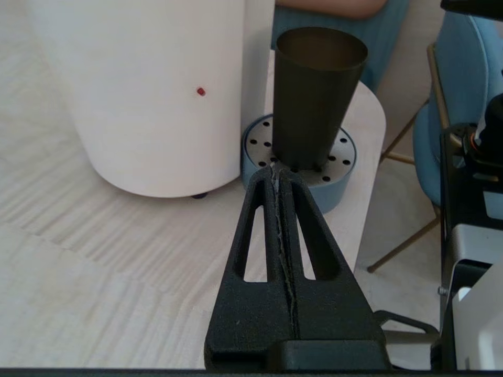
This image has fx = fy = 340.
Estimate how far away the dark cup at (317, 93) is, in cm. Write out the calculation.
True size ≈ 12.6 cm
Endpoints: (310, 168), (324, 28)
Size in the image = √((324 - 310)² + (168 - 28)²) = 141 px
Depth = focal length · true size / size in the image = 340 · 12.6 / 141 = 30.4 cm
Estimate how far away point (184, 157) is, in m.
0.314
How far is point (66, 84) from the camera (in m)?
0.279
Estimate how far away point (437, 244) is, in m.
1.227
